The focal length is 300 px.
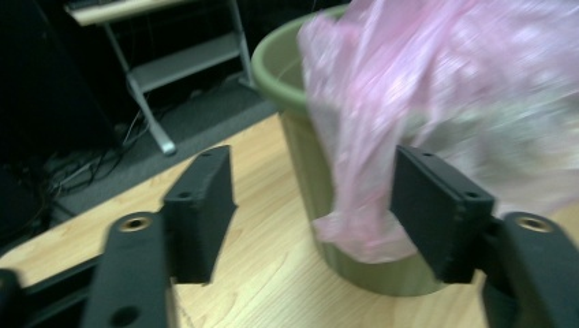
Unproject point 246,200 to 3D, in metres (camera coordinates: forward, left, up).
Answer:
(0.379, 0.055, -0.046)

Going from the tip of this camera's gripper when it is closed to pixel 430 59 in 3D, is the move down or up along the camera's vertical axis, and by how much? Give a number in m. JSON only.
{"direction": "up", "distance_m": 0.053}

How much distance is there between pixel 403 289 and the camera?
0.818 feet

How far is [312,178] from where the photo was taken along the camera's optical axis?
0.207m

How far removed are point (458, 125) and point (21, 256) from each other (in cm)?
47.6

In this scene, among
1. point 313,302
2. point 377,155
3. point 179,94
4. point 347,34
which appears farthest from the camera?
point 179,94

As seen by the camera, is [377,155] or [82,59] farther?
[82,59]

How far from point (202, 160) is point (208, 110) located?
1.980m

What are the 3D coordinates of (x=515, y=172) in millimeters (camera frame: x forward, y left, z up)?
(112, -86, -3)

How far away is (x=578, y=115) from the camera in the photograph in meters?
0.108

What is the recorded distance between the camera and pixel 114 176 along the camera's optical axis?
153.4 cm

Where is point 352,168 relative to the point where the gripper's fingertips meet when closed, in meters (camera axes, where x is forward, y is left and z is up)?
(0.002, -0.015, 0.006)

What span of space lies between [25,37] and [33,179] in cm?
63.9

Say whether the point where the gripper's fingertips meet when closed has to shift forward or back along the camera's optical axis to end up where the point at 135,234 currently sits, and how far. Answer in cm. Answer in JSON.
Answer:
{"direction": "back", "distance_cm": 4.6}

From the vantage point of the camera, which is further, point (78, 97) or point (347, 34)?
point (78, 97)

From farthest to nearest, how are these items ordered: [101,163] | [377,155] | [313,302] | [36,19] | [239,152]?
[101,163] > [36,19] > [239,152] > [313,302] > [377,155]

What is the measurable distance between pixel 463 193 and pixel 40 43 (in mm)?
1588

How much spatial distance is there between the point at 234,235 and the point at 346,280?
13.3cm

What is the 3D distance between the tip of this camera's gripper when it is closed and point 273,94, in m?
0.071

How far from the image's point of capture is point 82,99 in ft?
4.396

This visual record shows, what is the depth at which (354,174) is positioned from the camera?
0.115m

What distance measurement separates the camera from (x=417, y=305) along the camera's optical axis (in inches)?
9.95

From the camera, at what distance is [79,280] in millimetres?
64

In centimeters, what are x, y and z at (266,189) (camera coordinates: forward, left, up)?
(39.0, 3.0, -3.3)

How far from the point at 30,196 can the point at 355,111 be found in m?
1.525

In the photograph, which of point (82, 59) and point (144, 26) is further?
point (144, 26)

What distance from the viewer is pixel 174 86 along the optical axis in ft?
6.571
